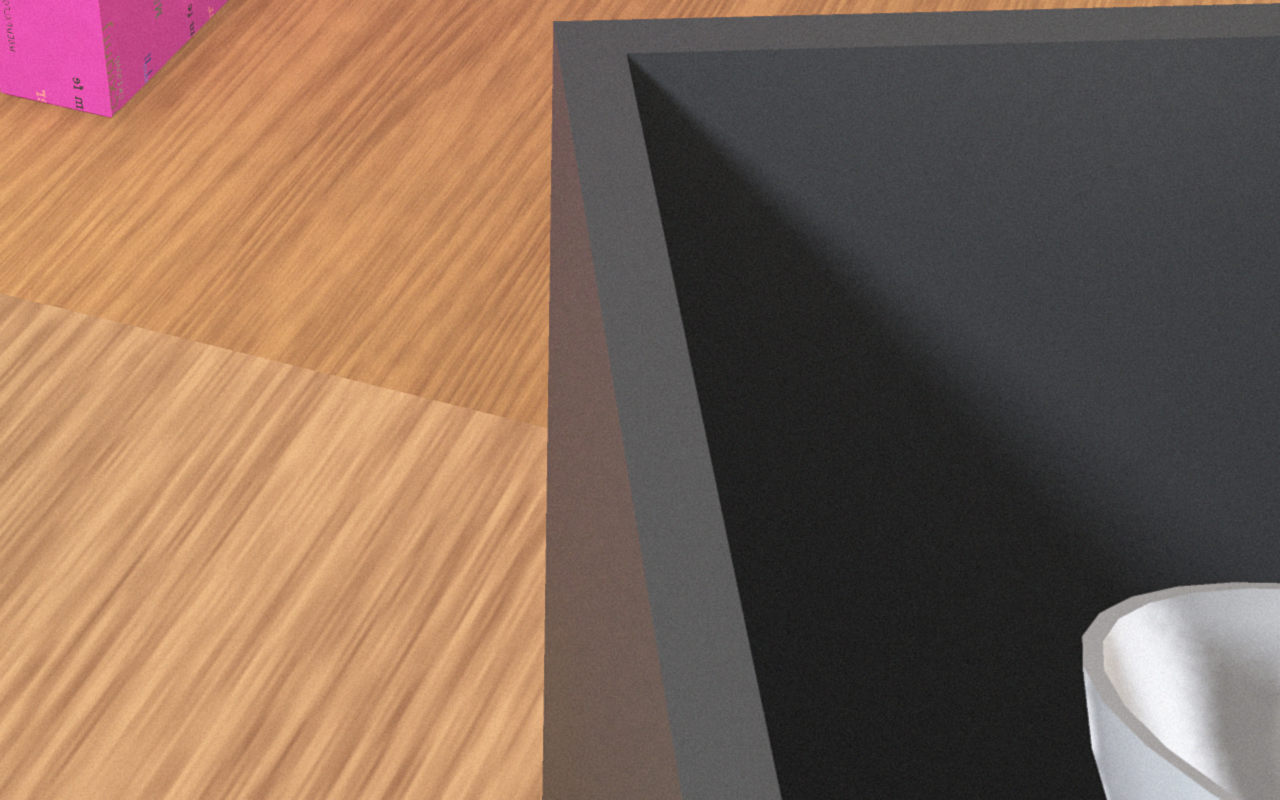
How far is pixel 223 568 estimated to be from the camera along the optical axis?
650 millimetres

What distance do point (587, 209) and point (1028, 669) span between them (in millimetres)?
202

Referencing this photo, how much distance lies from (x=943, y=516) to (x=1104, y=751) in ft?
0.626

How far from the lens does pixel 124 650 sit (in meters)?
0.624

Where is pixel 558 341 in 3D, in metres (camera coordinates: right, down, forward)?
(-0.016, -0.011, 0.465)

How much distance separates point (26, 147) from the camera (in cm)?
201.1

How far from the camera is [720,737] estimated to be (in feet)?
1.003

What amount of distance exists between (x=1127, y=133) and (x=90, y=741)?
299mm

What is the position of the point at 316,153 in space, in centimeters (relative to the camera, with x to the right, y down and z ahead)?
(-26.9, -20.5, 201.9)

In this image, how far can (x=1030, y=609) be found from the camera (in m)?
0.537

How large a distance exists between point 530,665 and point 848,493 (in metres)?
0.145

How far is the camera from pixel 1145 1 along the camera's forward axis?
227.2cm

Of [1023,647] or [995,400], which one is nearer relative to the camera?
[995,400]

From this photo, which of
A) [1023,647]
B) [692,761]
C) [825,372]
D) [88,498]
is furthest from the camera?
[88,498]

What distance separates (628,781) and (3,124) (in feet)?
5.837

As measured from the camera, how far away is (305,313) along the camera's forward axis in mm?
1844

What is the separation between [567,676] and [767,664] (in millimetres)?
74

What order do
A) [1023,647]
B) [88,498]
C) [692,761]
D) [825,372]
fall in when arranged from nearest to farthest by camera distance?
[692,761], [825,372], [1023,647], [88,498]

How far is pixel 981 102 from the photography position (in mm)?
452

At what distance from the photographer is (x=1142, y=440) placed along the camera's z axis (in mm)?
510

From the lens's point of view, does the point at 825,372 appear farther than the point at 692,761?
Yes

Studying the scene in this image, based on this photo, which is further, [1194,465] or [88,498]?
[88,498]

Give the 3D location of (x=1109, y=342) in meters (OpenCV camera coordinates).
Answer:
(0.095, -0.012, 0.492)
